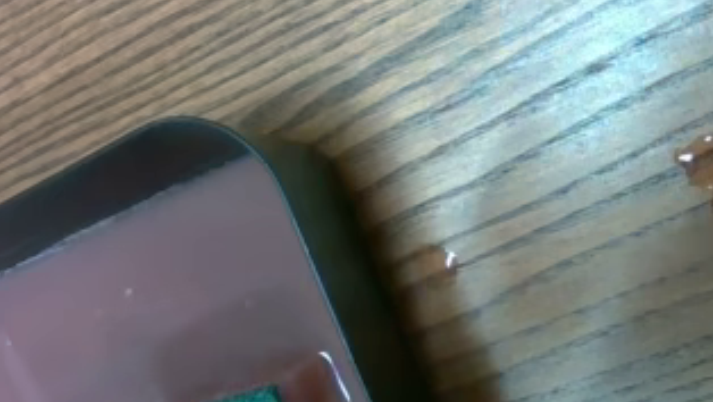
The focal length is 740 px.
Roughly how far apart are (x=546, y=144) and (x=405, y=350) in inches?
2.59

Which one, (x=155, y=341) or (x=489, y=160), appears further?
(x=155, y=341)

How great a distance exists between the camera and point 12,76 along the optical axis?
0.792ft

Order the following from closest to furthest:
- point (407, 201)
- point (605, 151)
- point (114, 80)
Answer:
point (605, 151) < point (407, 201) < point (114, 80)

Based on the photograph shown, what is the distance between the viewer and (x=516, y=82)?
0.179 meters

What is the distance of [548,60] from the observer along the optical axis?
6.88 inches

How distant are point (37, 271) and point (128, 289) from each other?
0.033m

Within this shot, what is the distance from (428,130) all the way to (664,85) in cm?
5.9

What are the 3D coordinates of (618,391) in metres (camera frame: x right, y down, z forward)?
(0.067, 0.049, 0.178)

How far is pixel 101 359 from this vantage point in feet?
0.784

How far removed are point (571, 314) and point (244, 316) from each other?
0.092 m

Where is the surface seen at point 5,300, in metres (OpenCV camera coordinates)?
(-0.107, 0.032, 0.250)

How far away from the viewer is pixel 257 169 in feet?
0.677

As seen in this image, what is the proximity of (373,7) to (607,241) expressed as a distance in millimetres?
83

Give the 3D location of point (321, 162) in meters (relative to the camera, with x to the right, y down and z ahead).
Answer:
(-0.008, -0.010, 0.196)

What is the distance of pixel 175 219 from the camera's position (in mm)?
220

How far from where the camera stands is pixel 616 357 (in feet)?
0.580

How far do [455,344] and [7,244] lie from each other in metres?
0.129

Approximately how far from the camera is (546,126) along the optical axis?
0.580 ft

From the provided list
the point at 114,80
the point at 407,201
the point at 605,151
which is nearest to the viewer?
the point at 605,151

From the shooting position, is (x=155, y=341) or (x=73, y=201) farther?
(x=155, y=341)

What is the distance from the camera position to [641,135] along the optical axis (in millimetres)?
168

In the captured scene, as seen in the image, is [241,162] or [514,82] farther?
[241,162]
